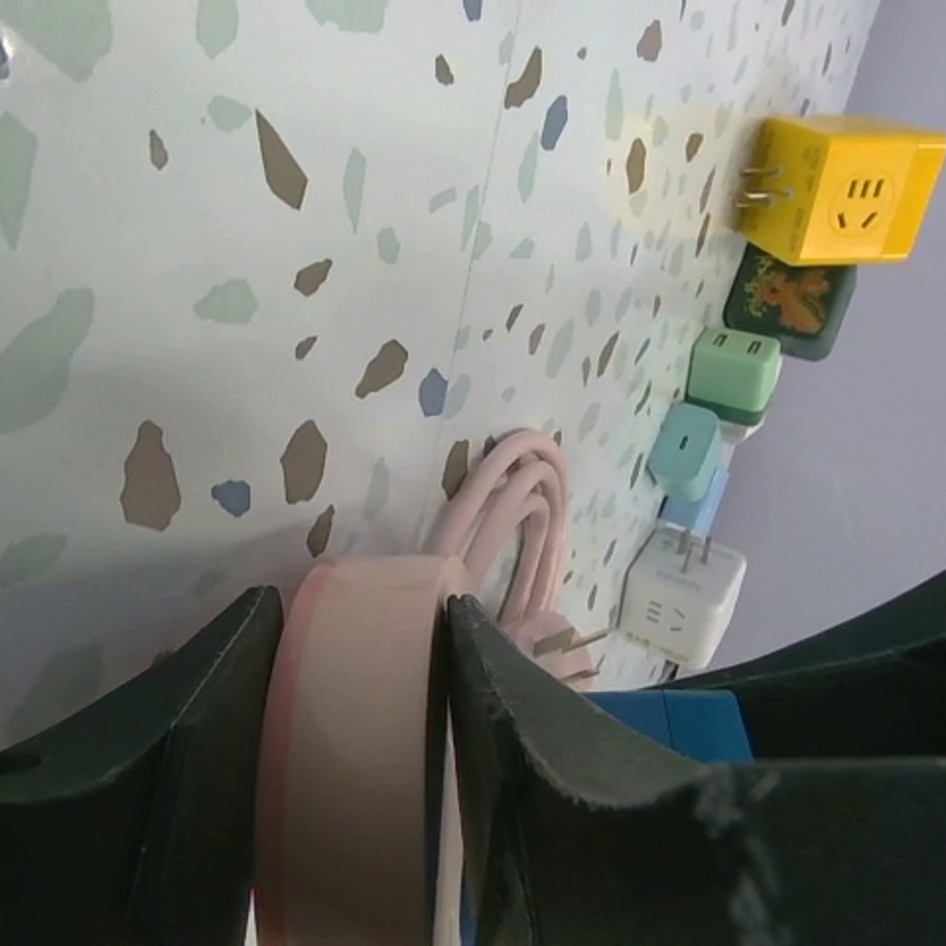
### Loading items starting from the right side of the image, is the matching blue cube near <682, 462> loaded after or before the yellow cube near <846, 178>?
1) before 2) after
2

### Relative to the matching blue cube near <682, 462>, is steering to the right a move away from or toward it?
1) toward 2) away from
1

